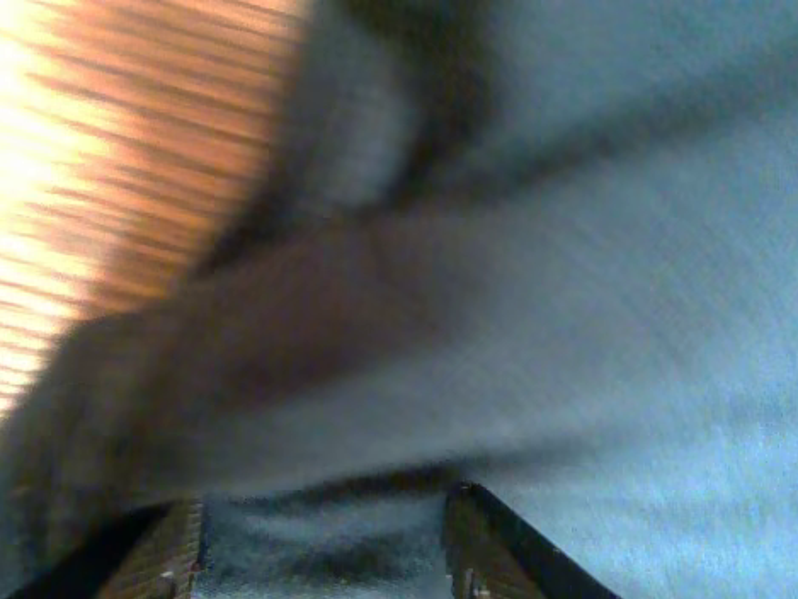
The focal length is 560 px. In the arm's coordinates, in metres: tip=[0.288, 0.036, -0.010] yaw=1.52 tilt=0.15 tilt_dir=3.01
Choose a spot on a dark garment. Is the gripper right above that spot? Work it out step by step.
Dark garment: pixel (548, 320)
Going straight down, the gripper lands at: (319, 485)
Error right in the picture ≈ 0.037 m
Error up in the picture ≈ 0.032 m
Picture right, in the arm's axes = (cos(yaw), sin(yaw)) = (cos(1.52), sin(1.52)) = (0.051, 0.999)
Picture up, in the arm's axes = (-sin(yaw), cos(yaw)) = (-0.999, 0.051)
Move = error right × picture right + error up × picture up = 0.037 × (0.051, 0.999) + 0.032 × (-0.999, 0.051) = (-0.030, 0.039) m
Target = tip + move = (0.288, 0.036) + (-0.030, 0.039) = (0.258, 0.075) m
Distance to move = √((-0.030)² + 0.039²) = 0.049 m
Lined up (within 0.02 m)? 0.049 ≥ 0.02, so no
